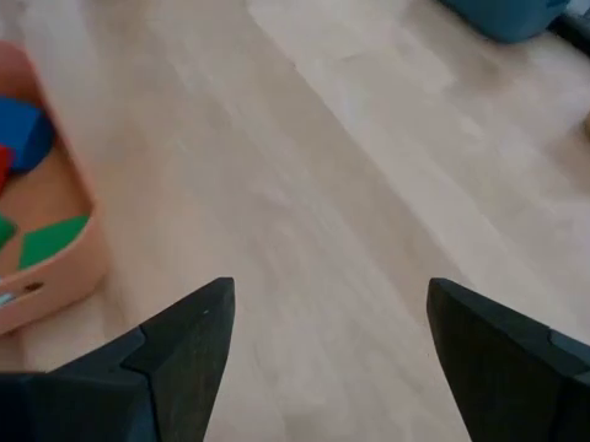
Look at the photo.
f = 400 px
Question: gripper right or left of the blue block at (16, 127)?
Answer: right

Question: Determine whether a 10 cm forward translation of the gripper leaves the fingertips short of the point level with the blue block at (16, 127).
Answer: Yes.

